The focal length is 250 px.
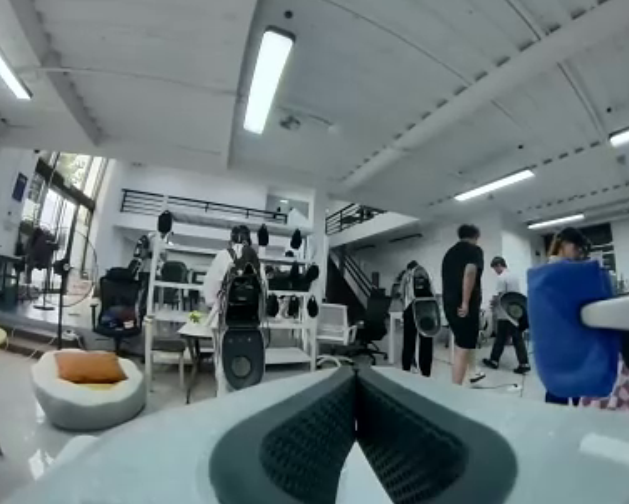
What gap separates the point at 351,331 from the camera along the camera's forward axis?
11.027ft

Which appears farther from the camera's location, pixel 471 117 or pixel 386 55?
pixel 471 117

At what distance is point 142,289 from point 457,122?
433.0 centimetres

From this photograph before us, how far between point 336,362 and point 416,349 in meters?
1.127

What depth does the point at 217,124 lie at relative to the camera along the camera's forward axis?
8.891 ft

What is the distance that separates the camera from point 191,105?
2402 mm

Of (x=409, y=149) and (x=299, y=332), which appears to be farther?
(x=299, y=332)

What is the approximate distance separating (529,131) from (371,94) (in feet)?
6.304

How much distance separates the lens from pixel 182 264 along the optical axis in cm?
288.7

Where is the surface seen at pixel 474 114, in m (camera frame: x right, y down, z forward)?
(1.636, -1.458, 2.089)

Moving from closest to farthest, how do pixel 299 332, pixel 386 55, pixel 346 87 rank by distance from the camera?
pixel 386 55
pixel 346 87
pixel 299 332

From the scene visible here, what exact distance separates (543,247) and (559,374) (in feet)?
20.996

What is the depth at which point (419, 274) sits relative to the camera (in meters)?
2.680

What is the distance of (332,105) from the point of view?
7.764 feet

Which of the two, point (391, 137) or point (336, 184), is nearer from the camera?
point (391, 137)

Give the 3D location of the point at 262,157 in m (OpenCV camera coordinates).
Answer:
(-0.779, -1.369, 3.570)

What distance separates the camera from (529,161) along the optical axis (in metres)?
2.605

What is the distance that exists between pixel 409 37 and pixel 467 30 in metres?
0.444

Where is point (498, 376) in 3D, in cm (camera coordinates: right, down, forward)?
(229.4, 165.1, 253.4)

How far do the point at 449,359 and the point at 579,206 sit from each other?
4126 mm

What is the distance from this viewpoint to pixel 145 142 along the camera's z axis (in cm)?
312.1

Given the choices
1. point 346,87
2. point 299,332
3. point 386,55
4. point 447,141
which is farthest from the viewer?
point 299,332

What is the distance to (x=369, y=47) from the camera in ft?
5.262
